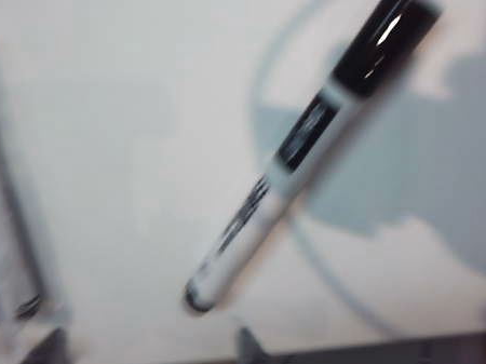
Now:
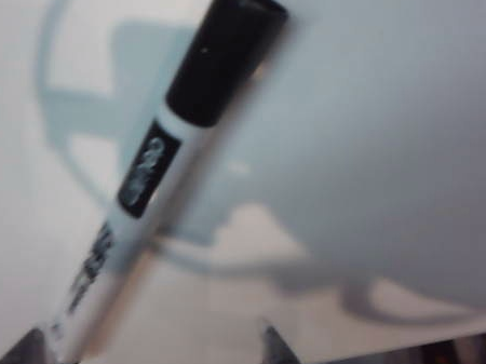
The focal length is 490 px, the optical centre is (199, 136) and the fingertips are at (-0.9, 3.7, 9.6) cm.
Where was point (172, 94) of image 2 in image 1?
[338, 67]
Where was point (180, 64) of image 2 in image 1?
[350, 45]
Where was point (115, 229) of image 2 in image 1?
[271, 179]
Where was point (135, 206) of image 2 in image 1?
[292, 161]
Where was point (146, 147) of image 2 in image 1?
[309, 113]
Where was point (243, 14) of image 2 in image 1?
[406, 8]
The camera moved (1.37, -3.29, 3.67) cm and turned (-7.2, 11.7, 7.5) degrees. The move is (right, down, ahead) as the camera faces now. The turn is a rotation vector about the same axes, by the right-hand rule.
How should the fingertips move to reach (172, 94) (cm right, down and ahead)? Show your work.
Same point in image 1: (338, 67)
Lens distortion: small
Without the rotation = (338, 67) rotated by (7.2, -11.7, -7.5) degrees = (223, -5)
Shift in y = -5 − 94 = -99 px
Pixels from centre = -5 − 136 = -141 px
Depth = (focal length × move down − pixels from centre × move ahead) ÷ shift = (490 × (-3.29) − (-141) × 3.67) ÷ (-99) = (-1612.1 − (-517.47)) ÷ (-99) = -1094.63 ÷ (-99) = 11.1 cm
Right of the camera = (x − centre x) × depth ÷ focal length = (172 − 199) × 11.1 ÷ 490 = -0.6 cm
Down from the camera = (y − centre y) × depth ÷ focal length = (94 − 136) × 11.1 ÷ 490 = -1.0 cm
Offset = (right, down, depth) − fingertips = (-0.6, -1.0, 11.1) − (-0.9, 3.7, 9.6) = (0.3, -4.7, 1.5) cm
Between the fingers? no
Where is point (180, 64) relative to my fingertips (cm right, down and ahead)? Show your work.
Same point in image 1: (350, 45)
Lens distortion: small
Without the rotation = (350, 45) rotated by (7.2, -11.7, -7.5) degrees = (232, -28)
Shift in y = -28 − 64 = -92 px
Pixels from centre = -28 − 136 = -164 px
Depth = (focal length × move down − pixels from centre × move ahead) ÷ shift = (490 × (-3.29) − (-164) × 3.67) ÷ (-92) = (-1612.1 − (-601.88)) ÷ (-92) = -1010.22 ÷ (-92) = 11.0 cm
Right of the camera = (x − centre x) × depth ÷ focal length = (180 − 199) × 11.0 ÷ 490 = -0.4 cm
Down from the camera = (y − centre y) × depth ÷ focal length = (64 − 136) × 11.0 ÷ 490 = -1.6 cm
Offset = (right, down, depth) − fingertips = (-0.4, -1.6, 11.0) − (-0.9, 3.7, 9.6) = (0.5, -5.3, 1.4) cm
Between the fingers? no
